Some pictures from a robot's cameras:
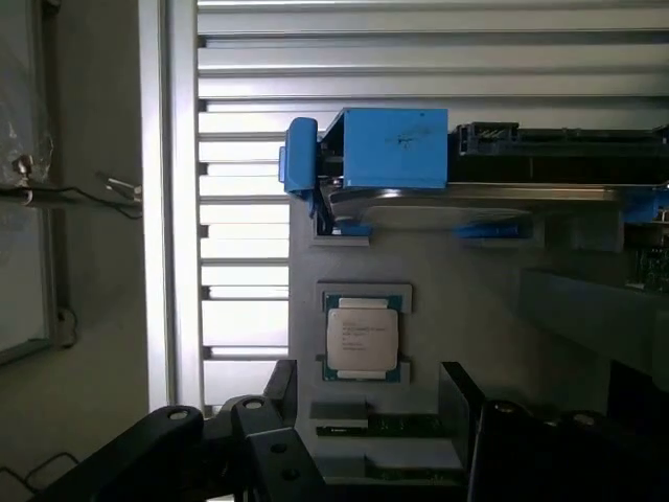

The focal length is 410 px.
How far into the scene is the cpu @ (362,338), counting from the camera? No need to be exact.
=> 10 in
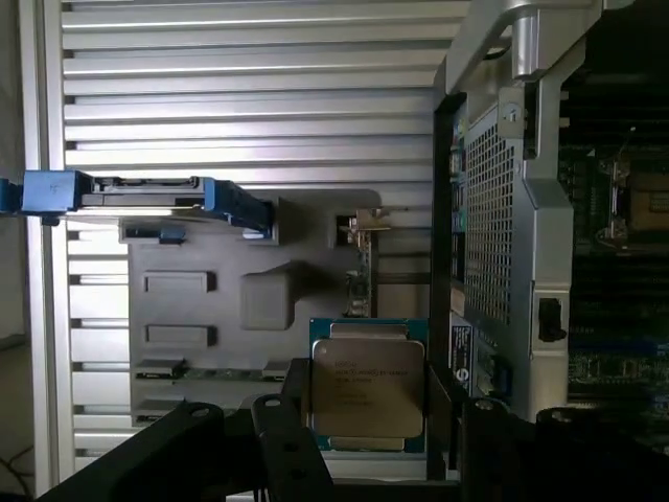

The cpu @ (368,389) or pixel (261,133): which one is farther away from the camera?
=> pixel (261,133)
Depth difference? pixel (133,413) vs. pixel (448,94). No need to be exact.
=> 2 in
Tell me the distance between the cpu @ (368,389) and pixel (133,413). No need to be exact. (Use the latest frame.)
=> 11 in
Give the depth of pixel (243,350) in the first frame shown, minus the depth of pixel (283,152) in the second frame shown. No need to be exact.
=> -3 in
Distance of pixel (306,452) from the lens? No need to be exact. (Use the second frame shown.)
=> 3 in
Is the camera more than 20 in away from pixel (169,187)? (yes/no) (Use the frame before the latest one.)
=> no
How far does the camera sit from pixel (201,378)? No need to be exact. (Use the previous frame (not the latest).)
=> 11 in
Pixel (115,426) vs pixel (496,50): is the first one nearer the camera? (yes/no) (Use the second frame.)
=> no
